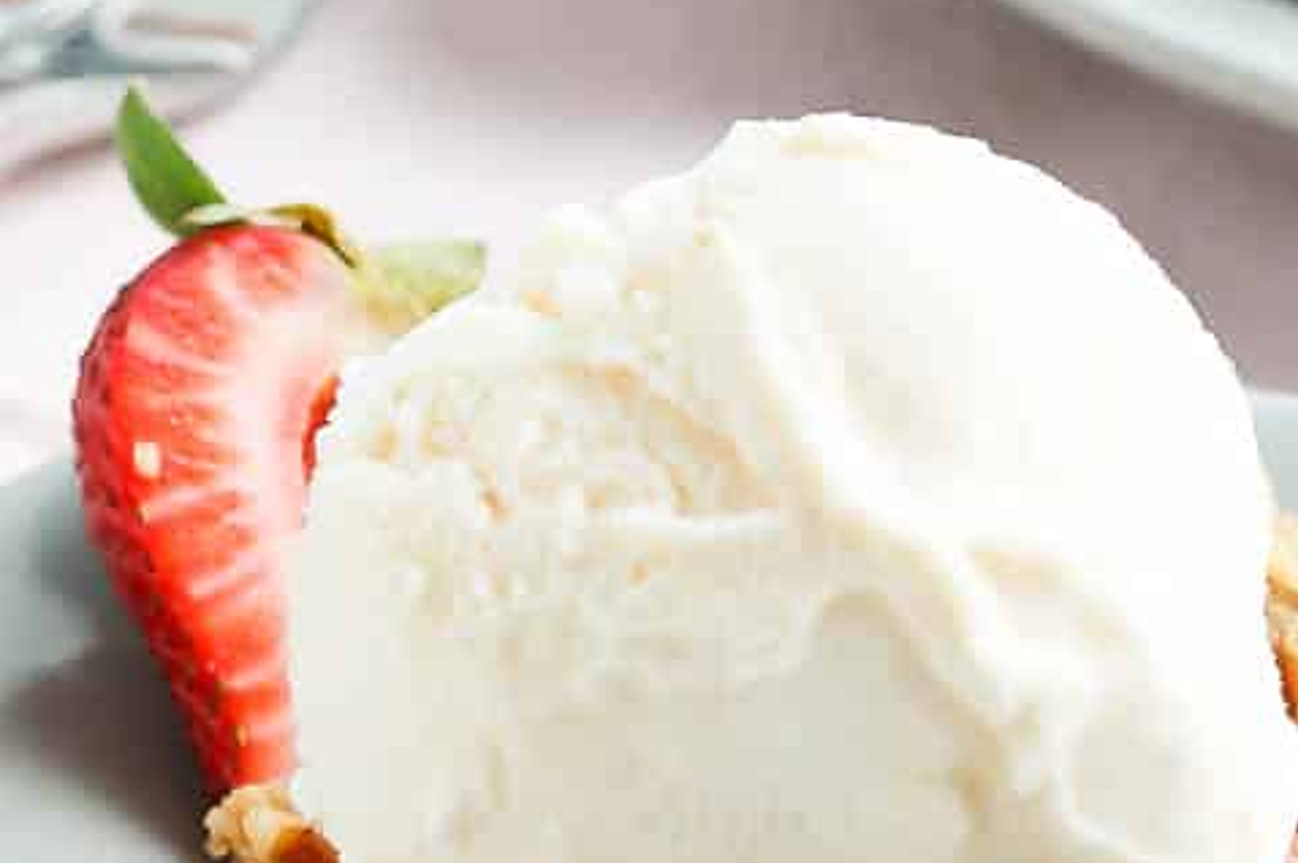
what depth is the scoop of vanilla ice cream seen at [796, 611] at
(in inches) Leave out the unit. 16.8
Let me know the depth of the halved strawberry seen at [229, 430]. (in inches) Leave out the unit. 18.6
